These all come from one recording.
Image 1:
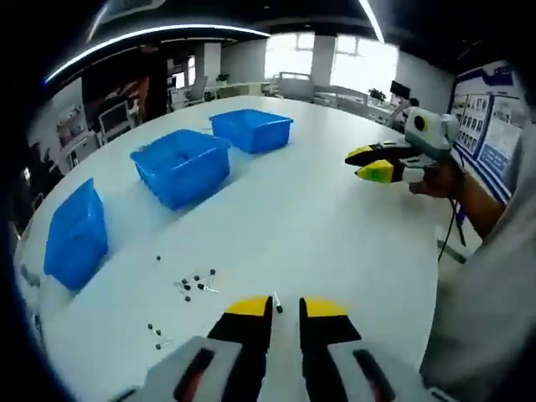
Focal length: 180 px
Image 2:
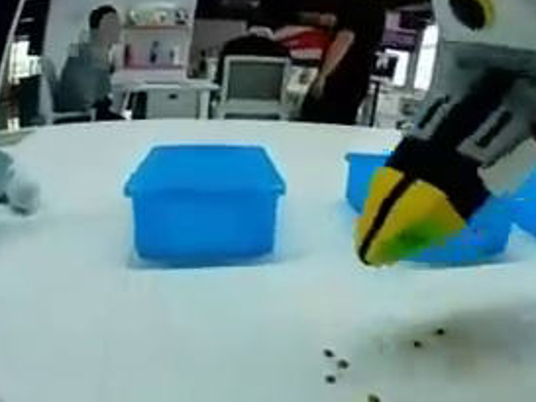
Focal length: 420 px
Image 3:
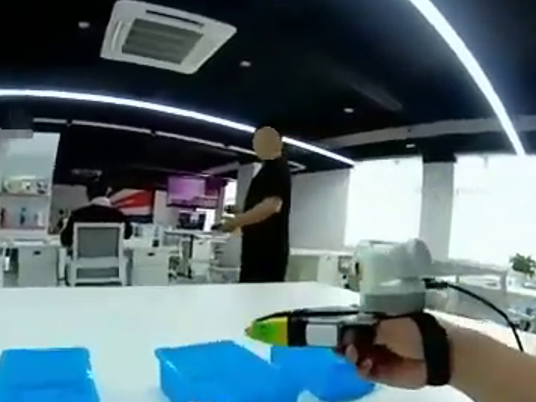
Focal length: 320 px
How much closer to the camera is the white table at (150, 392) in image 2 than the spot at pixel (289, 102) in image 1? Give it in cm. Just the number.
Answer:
66.0
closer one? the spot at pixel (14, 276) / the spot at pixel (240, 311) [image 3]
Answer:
spot at pixel (240, 311)
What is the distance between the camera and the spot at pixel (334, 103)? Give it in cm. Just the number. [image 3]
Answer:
369.8
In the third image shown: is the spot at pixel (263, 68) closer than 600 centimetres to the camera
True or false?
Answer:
True.
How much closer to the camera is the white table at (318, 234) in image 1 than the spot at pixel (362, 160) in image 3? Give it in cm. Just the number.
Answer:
519.5
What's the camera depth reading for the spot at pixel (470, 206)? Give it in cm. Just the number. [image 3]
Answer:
414.9
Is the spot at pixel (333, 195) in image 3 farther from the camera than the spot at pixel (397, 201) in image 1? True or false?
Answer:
True.
